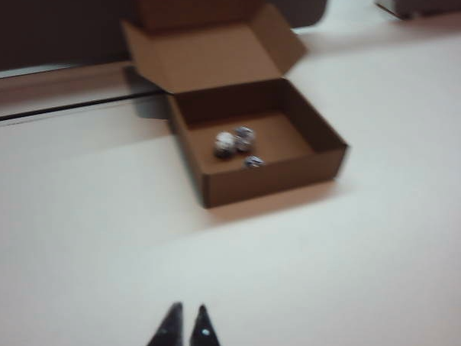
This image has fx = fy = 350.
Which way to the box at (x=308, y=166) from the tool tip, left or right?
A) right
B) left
A
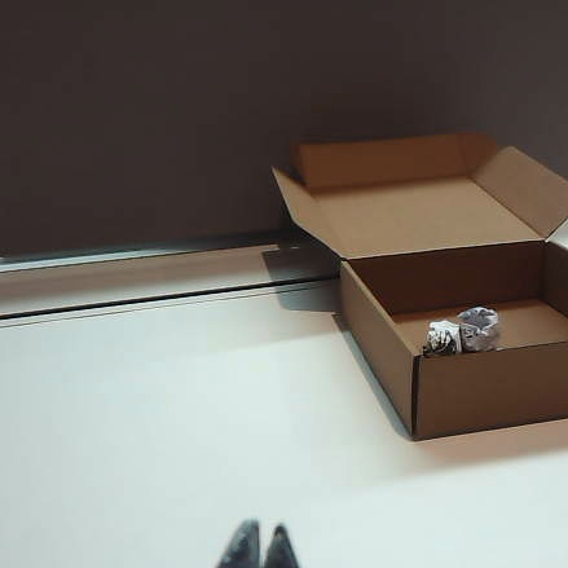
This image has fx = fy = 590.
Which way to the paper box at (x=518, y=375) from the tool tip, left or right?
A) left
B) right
B
